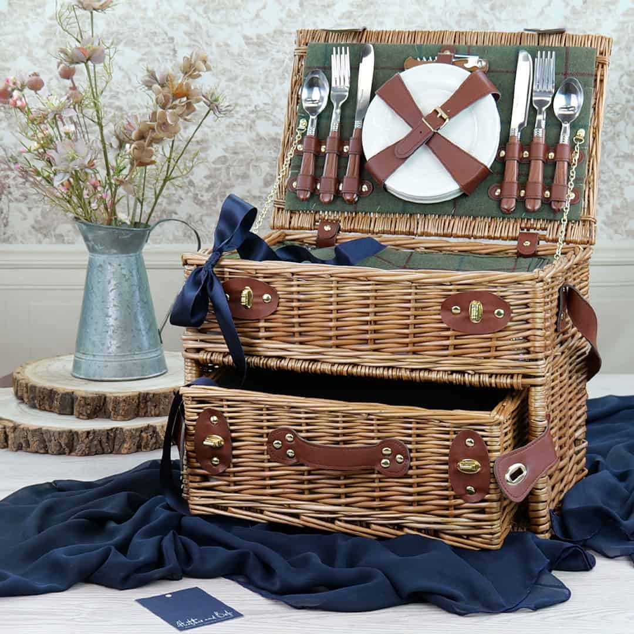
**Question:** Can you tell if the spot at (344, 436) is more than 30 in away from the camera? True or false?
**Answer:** true

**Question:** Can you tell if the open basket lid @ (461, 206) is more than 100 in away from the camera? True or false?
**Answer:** false

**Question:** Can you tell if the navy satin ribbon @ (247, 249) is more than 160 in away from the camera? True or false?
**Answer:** false

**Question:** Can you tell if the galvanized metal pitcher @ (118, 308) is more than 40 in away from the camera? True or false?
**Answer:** true

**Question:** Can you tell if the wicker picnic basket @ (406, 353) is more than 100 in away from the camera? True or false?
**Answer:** false

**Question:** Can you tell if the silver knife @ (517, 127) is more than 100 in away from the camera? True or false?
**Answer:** false

